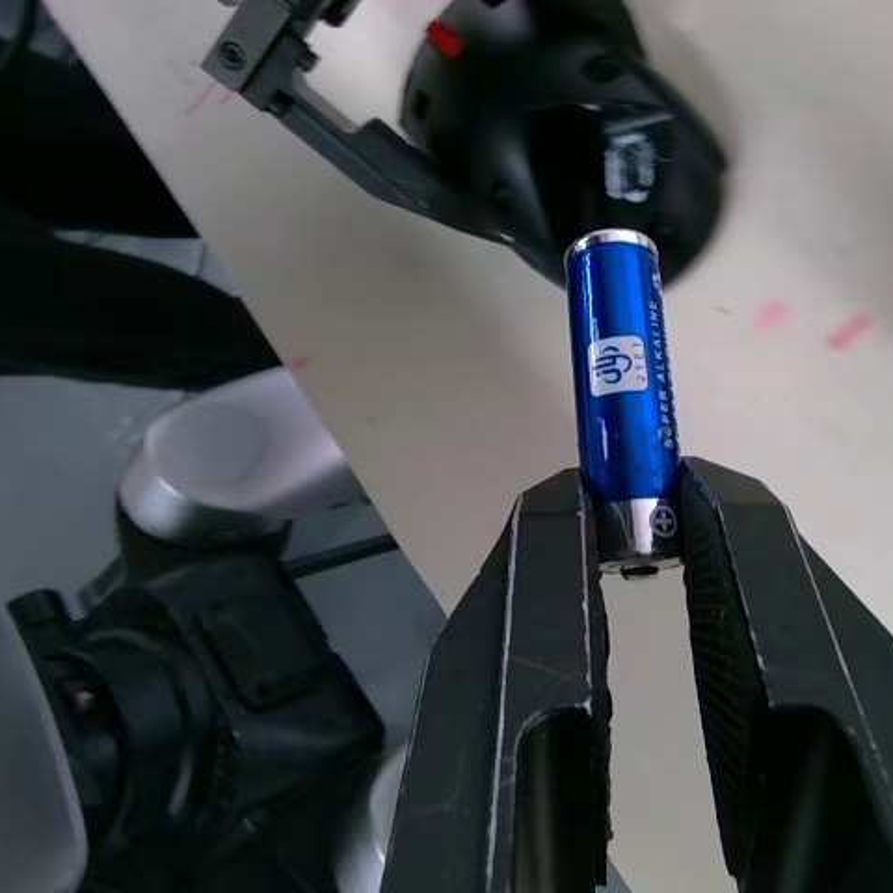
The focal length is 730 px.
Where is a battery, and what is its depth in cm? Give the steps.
Location: (627, 436)
Edges: (607, 229), (642, 575)
Span in pixels = √((642 - 607)² + (575 - 229)²) = 348 px
Real span ≈ 5.0 cm
Distance from the camera = focal length · real span / span in pixels = 730 · 5.0 / 348 = 10.5 cm
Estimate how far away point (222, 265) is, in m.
0.26
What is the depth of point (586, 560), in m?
0.07
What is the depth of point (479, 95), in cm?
18.0
